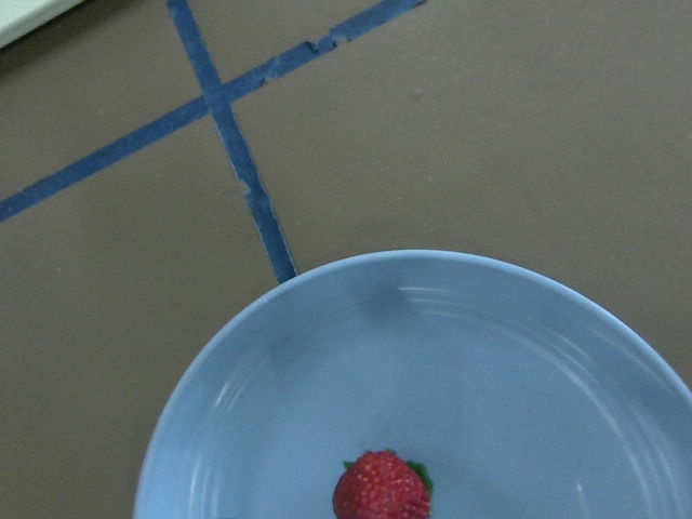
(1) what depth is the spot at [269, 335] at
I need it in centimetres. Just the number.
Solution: 19.6
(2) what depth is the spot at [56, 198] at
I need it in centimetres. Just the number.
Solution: 24.5
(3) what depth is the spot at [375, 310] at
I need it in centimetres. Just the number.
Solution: 19.7
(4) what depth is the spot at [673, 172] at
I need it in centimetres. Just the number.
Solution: 19.3
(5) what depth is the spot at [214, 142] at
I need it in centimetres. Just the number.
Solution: 23.3
